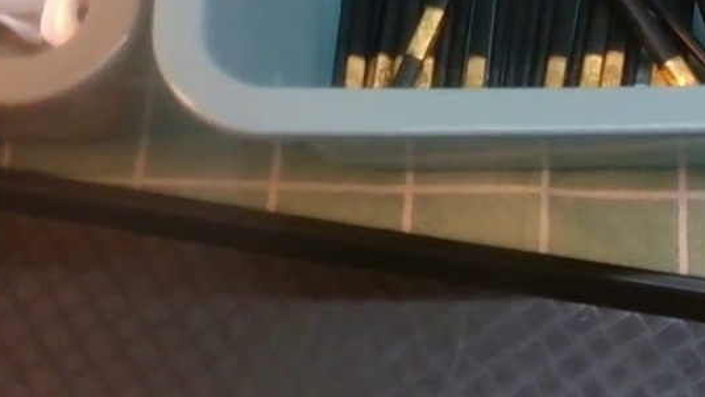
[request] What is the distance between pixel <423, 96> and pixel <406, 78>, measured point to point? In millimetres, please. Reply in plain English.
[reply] The distance separating pixel <423, 96> and pixel <406, 78> is roughly 94 mm.
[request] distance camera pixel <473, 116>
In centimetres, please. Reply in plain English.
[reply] Pixel <473, 116> sits 33.0 cm from the camera.
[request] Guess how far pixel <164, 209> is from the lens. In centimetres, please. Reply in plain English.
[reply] The range from the camera to pixel <164, 209> is 42.2 cm.
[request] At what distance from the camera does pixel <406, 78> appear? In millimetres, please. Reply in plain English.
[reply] The range from the camera to pixel <406, 78> is 429 mm.
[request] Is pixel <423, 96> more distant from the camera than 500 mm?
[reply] no
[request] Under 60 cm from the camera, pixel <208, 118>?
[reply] yes
